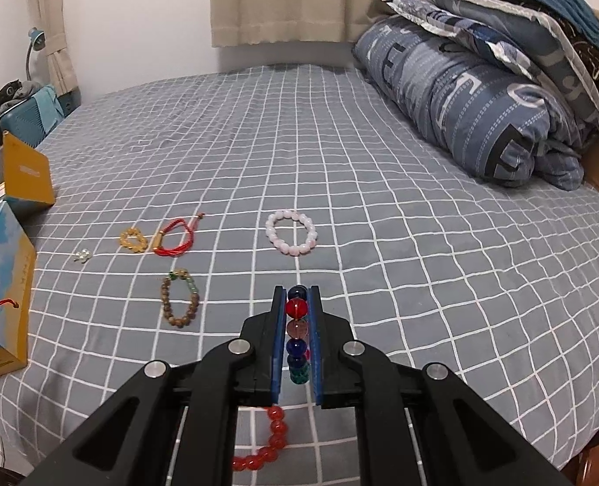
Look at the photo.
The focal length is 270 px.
The depth of the spot at pixel (x=110, y=74) is 883 mm.
The depth of the spot at pixel (x=367, y=256) is 310 mm.
The depth of the spot at pixel (x=253, y=454) is 161 mm.
The depth of the spot at pixel (x=265, y=187) is 425 mm.
The depth of the spot at pixel (x=341, y=311) is 262 mm.
The depth of the spot at pixel (x=322, y=52) is 944 mm.
The range from the camera to the spot at pixel (x=222, y=357) is 70 mm.
